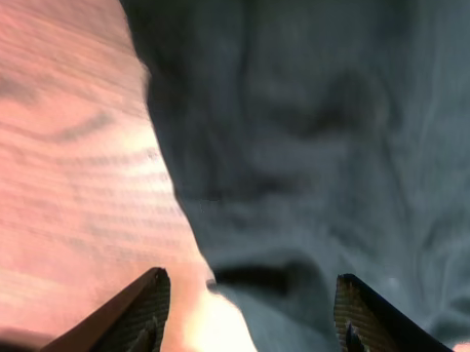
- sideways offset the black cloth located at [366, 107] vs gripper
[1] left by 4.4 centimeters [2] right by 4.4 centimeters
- [2] right by 4.4 centimeters
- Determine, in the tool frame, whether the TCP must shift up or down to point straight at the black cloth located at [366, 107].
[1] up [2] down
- [1] up
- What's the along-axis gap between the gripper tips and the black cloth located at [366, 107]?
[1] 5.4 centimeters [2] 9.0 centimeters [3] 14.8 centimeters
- [1] 5.4 centimeters
